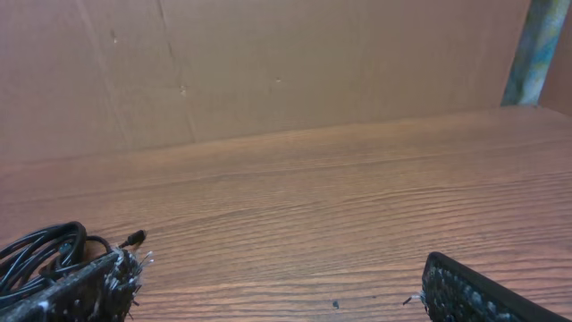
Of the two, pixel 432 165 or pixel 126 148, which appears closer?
pixel 432 165

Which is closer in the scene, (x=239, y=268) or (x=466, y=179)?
(x=239, y=268)

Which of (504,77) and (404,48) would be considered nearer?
(404,48)

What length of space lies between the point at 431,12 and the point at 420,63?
0.09m

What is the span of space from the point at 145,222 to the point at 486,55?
0.69m

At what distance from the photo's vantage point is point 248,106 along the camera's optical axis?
0.60 metres

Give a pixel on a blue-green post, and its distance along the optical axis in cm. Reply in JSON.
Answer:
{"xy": [536, 45], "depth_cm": 56.6}

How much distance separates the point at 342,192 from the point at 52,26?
22.88 inches

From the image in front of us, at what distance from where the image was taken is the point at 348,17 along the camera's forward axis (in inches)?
20.77

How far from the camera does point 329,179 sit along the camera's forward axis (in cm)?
44.5

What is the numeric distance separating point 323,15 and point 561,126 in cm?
46.8

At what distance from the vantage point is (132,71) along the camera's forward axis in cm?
55.6

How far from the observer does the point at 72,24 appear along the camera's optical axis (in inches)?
20.17

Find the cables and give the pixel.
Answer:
(37, 246)

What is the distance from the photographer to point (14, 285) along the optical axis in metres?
0.32

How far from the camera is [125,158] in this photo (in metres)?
0.59

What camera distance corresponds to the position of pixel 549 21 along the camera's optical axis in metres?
0.55

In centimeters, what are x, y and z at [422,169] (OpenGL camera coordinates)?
(21.3, -1.5, -44.2)

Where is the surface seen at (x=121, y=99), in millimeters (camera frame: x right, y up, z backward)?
(-327, 120, -580)
